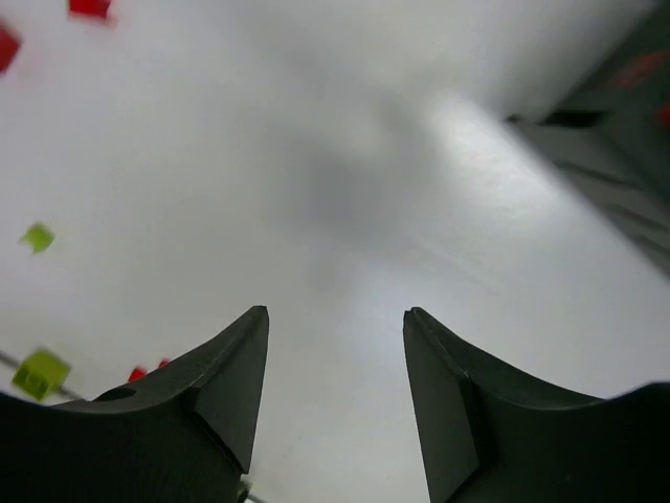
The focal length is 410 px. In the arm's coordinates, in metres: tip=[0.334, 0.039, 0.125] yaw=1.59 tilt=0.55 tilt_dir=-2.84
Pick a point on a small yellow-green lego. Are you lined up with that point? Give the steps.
Small yellow-green lego: at (38, 236)
Where the gripper would land: (372, 219)
Error right in the picture ~ -0.267 m
Error up in the picture ~ -0.023 m
Picture right, in the arm's axes = (cos(yaw), sin(yaw)) = (cos(1.59), sin(1.59)) = (-0.019, 1.000)
Picture up, in the arm's axes = (-sin(yaw), cos(yaw)) = (-1.000, -0.019)
Move = error right * picture right + error up * picture up = -0.267 * (-0.019, 1.000) + (-0.023) * (-1.000, -0.019) = (0.028, -0.267) m
Target = tip + move = (0.334, 0.039) + (0.028, -0.267) = (0.362, -0.228) m
Length of the move = sqrt(0.028**2 + (-0.267)**2) = 0.268 m
Lined up (within 0.02 m)? 0.268 >= 0.02, so no
